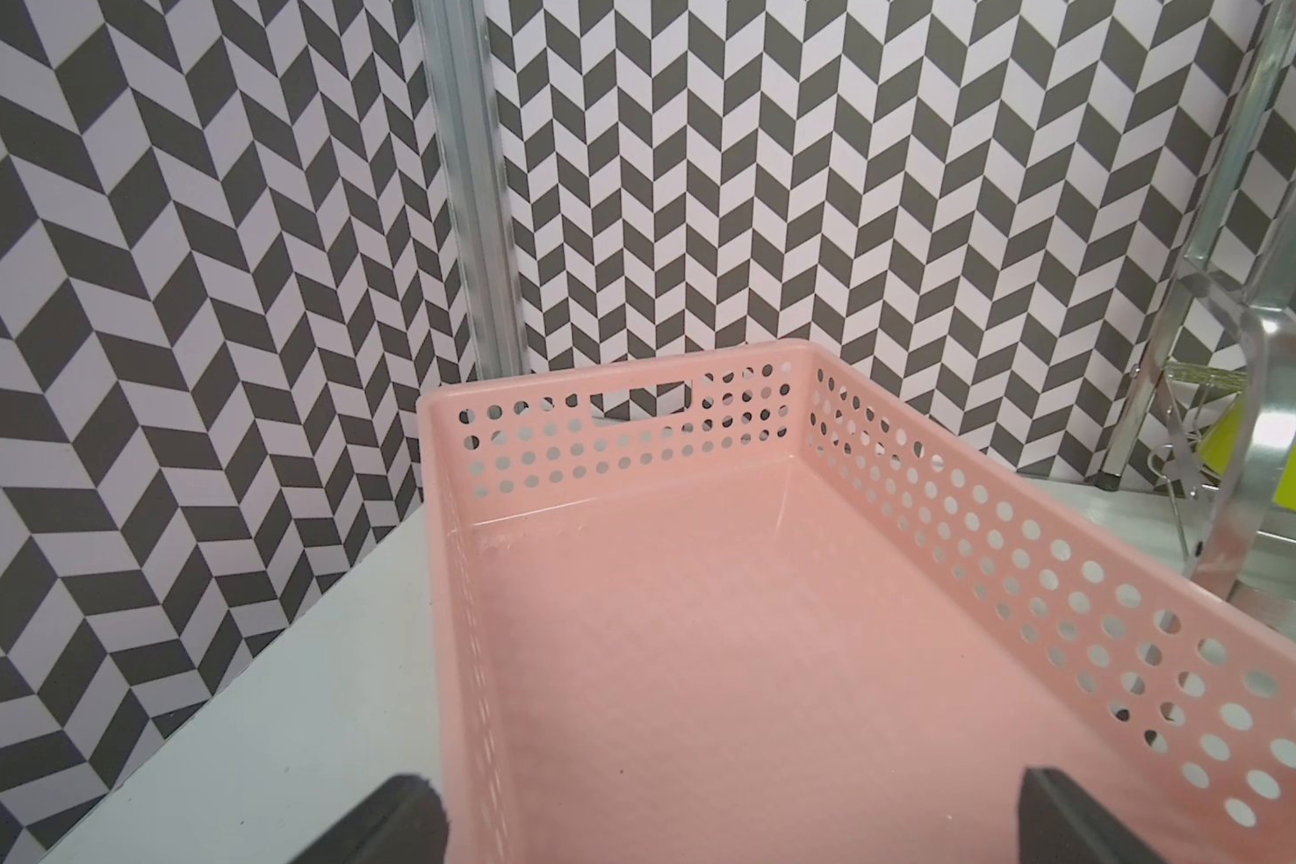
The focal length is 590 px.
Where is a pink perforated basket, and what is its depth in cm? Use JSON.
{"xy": [797, 619], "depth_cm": 30.1}
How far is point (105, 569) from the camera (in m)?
0.264
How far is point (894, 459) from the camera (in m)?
0.340
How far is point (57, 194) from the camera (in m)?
0.233
